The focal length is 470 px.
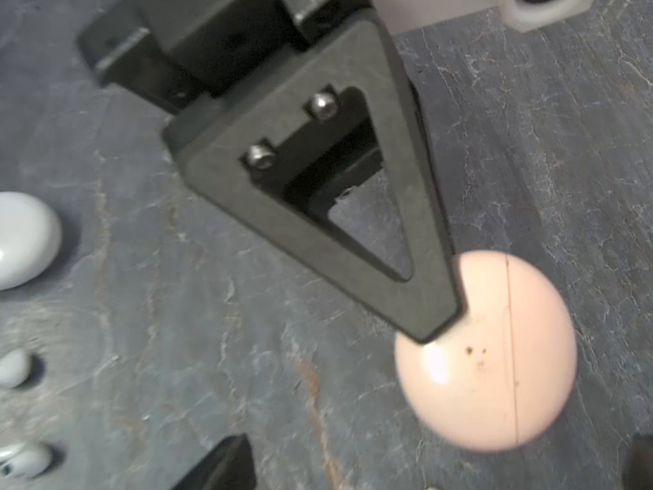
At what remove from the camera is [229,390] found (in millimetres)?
278

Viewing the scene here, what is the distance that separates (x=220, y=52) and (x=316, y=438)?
0.688 ft

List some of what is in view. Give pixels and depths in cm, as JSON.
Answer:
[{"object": "shell", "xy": [510, 343], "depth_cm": 12.0}]

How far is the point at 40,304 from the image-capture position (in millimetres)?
291

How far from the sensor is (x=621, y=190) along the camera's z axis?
346mm

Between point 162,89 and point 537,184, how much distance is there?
301mm

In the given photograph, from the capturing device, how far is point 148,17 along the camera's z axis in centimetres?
10.8

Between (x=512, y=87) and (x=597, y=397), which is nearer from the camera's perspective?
(x=597, y=397)

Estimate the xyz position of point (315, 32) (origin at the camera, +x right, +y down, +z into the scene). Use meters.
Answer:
(-0.002, -0.049, 0.114)

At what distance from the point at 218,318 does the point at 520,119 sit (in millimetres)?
269

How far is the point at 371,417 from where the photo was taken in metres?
0.28

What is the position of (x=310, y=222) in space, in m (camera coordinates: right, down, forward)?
(-0.003, -0.006, 0.119)

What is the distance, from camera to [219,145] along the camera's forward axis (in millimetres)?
115

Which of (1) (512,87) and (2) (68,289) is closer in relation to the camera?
(2) (68,289)

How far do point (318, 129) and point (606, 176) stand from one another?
330 millimetres

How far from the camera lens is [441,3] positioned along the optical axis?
137mm

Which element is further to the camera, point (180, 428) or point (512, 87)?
point (512, 87)

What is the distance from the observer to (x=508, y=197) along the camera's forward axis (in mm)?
336
